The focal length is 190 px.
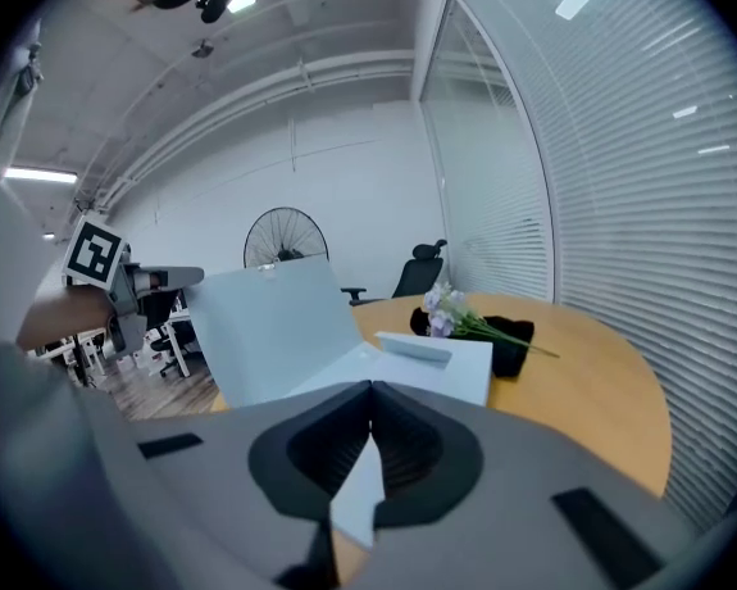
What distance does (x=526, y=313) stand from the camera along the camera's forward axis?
0.490 m

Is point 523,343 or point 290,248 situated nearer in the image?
point 523,343

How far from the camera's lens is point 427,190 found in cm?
159.3

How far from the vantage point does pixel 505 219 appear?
2.378 ft

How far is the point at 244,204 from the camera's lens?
5.971 ft

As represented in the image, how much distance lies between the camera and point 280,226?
131.0 cm

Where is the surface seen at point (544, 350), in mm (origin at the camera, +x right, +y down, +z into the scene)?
(359, 119, 305)

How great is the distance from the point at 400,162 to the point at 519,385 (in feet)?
6.408

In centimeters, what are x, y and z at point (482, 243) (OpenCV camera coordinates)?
(65.5, -29.5, 98.2)

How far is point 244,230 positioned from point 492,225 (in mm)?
2294

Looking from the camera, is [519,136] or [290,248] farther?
[290,248]

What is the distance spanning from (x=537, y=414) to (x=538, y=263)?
2.055ft

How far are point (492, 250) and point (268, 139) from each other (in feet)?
8.124

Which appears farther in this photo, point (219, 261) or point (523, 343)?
point (219, 261)

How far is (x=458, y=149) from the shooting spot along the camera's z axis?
978mm

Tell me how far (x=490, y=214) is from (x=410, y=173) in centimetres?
107.6

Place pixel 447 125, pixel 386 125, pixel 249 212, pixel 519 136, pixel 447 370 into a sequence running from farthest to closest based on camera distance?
pixel 249 212 → pixel 386 125 → pixel 447 125 → pixel 519 136 → pixel 447 370

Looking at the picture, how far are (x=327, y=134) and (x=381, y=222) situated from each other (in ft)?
3.753

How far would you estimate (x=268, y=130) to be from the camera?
164.5 cm

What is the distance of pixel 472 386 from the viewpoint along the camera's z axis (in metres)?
0.213

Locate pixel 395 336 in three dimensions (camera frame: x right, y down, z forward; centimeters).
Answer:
(5.6, 8.8, 40.0)

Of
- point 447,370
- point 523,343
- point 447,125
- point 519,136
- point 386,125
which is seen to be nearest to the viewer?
point 447,370

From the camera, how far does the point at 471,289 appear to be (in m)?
1.237
